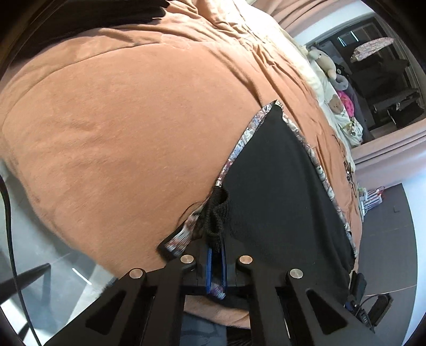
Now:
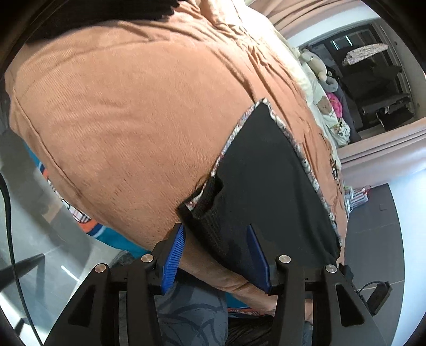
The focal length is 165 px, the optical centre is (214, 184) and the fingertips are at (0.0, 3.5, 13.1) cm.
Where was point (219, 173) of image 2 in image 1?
[225, 182]
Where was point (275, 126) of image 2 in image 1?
[288, 129]
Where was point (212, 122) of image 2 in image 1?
[206, 133]
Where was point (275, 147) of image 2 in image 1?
[288, 153]
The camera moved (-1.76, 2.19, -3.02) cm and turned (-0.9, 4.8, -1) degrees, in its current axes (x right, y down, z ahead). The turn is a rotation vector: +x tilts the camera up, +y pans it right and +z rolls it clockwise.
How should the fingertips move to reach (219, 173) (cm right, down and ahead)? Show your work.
Same point in image 1: (225, 182)
Lens distortion: small
Corrected for the turn = (225, 182) rotated by (0.9, -4.8, 1) degrees = (211, 179)
Disparity in x = 211 − 219 = -8 px, too small to triangulate
Estimated depth ≈ 16.0 cm
Right of the camera = (x − centre x) × depth / focal length = (219 − 214) × 16.0 / 165 = 0.5 cm
Down from the camera = (y − centre y) × depth / focal length = (173 − 184) × 16.0 / 165 = -1.1 cm
Offset = (right, down, depth) − fingertips = (0.5, -1.1, 16.0) − (0.0, 3.5, 13.1) = (0.5, -4.6, 2.9) cm
If I closed now, would that point be between the fingertips? no
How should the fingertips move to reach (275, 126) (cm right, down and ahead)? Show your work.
Same point in image 1: (288, 129)
Lens distortion: too large to triangulate
Estimated depth ≈ 29.5 cm
Right of the camera ≈ 12.1 cm
Down from the camera ≈ -11.5 cm
Offset = (right, down, depth) − fingertips = (12.1, -11.5, 29.5) − (0.0, 3.5, 13.1) = (12.1, -15.0, 16.4) cm
If I closed now, would that point be between the fingertips? no
